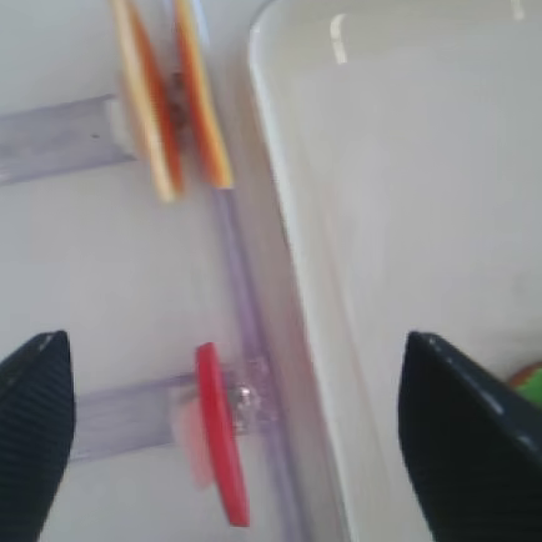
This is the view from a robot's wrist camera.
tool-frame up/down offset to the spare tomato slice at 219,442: down 101 millimetres
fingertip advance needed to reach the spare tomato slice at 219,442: 89 millimetres
